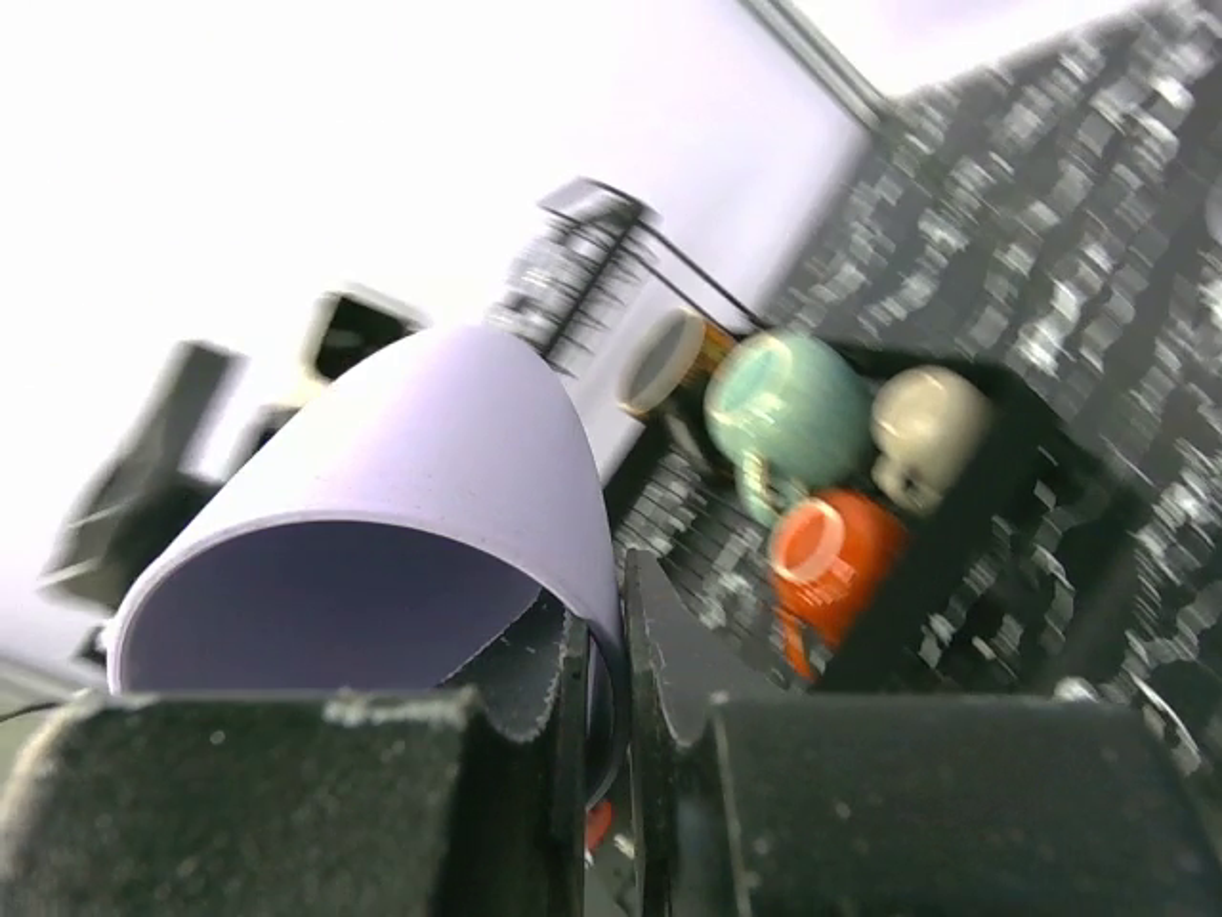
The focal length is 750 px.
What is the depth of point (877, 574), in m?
0.405
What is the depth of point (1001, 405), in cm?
39.2
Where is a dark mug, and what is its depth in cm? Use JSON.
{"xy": [669, 373], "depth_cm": 59.5}
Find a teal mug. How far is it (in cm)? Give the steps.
Position in the image: (787, 402)
Edges: (724, 453), (854, 373)
Apparent size = sqrt((854 - 724)^2 + (453 - 373)^2) = 153 px
True size ≈ 10.5 cm
Depth = focal length * true size / apparent size = 750 * 10.5 / 153 = 51.5 cm
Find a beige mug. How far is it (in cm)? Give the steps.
Position in the image: (930, 419)
Edges: (881, 490), (957, 375)
Apparent size = sqrt((957 - 881)^2 + (490 - 375)^2) = 138 px
True size ≈ 7.8 cm
Depth = focal length * true size / apparent size = 750 * 7.8 / 138 = 42.4 cm
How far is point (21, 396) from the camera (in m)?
0.690
